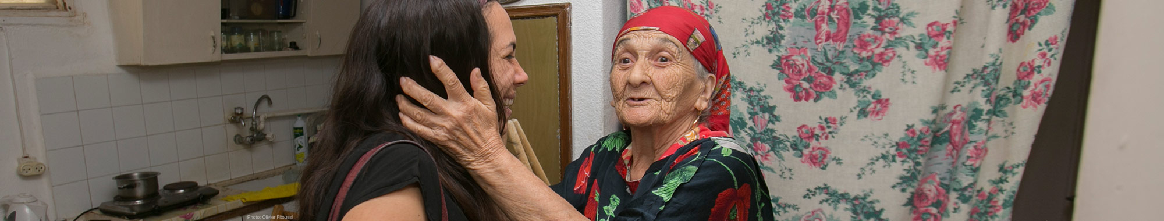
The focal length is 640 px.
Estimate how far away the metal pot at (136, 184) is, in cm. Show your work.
Opposite edges: (114, 180), (160, 173)
True size: about 20.4 cm
Apparent size = sqrt((160 - 114)^2 + (180 - 173)^2) = 47 px
Depth = focal length * true size / apparent size = 640 * 20.4 / 47 = 277.8 cm
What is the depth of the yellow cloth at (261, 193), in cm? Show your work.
Opposite edges: (221, 199), (299, 186)
True size: about 39.8 cm
Apparent size = sqrt((299 - 221)^2 + (199 - 186)^2) = 79 px
Depth = focal length * true size / apparent size = 640 * 39.8 / 79 = 322.4 cm
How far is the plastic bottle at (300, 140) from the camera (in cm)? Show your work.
Opposite edges: (298, 115), (302, 165)
True size: about 28.8 cm
Apparent size = sqrt((302 - 298)^2 + (165 - 115)^2) = 50 px
Depth = focal length * true size / apparent size = 640 * 28.8 / 50 = 368.6 cm
